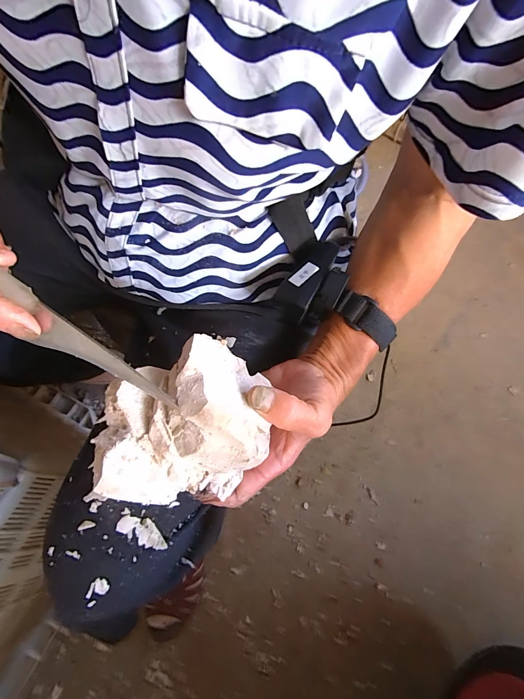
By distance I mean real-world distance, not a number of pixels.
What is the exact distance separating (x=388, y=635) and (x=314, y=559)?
161 mm

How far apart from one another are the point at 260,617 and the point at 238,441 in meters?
0.539

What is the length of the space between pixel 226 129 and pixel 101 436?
17.4 centimetres

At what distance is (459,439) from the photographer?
66.4 cm

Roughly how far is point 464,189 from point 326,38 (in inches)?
4.89

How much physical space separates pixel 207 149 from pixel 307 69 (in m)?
0.062

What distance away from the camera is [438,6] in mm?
131

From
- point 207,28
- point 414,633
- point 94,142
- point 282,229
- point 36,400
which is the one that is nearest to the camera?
point 207,28

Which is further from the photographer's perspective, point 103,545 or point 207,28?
point 103,545

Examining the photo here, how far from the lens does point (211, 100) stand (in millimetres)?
154

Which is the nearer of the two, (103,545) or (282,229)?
(103,545)

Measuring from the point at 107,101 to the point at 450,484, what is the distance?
753 millimetres

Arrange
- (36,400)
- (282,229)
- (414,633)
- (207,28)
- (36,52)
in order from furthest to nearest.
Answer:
(36,400) > (414,633) > (282,229) > (36,52) > (207,28)

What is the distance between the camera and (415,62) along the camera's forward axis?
0.485ft

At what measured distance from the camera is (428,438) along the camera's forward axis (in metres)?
0.685

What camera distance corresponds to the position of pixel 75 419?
0.647 m

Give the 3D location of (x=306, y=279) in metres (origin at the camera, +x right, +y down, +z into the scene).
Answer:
(0.035, -0.057, 0.268)

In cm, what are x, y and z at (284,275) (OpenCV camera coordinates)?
(2.1, -7.0, 31.3)

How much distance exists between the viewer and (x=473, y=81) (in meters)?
0.166

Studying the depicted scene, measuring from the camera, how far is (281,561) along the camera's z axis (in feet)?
1.939

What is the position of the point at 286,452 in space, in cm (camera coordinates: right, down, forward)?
(1.8, 7.3, 23.4)

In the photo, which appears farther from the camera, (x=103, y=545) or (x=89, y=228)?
(x=89, y=228)

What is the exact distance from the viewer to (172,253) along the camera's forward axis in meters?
0.275
